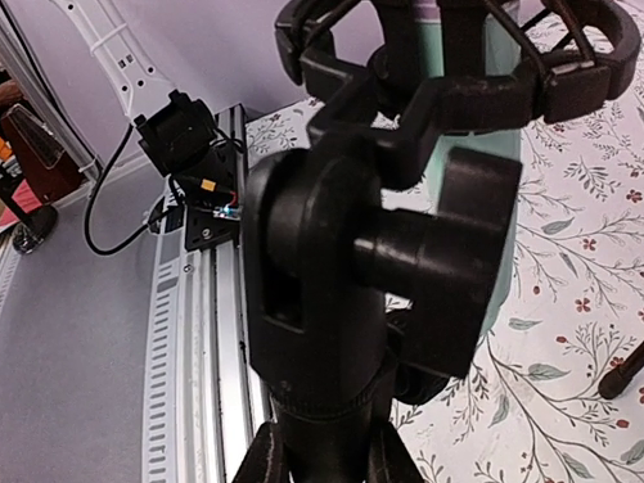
Can you tell how far the surface at (559, 159) is from the camera in cm?
=> Roughly 40.7 centimeters.
From this vantage point, how far off is the surface at (401, 477) in cm?
=> It's about 7.0 centimeters away.
The surface at (221, 244) and the surface at (58, 145): how much farther off is the second one in cm?
=> By about 22.9 centimeters.
Estimate depth: the surface at (103, 383). Measure in cm.
=> Approximately 41.9 centimeters.
Please compute the straight-line distance between the surface at (102, 383) and the surface at (58, 145). Measure in cm.
=> They're about 52.9 centimeters apart.
Guess how far the surface at (176, 468) is from the lens. Measure in cm.
=> Somewhere near 33.0 centimeters.
I need the actual distance from the surface at (559, 159) to the surface at (176, 468), not the on-screen one. Measure in cm.
=> Straight line: 47.3 centimeters.
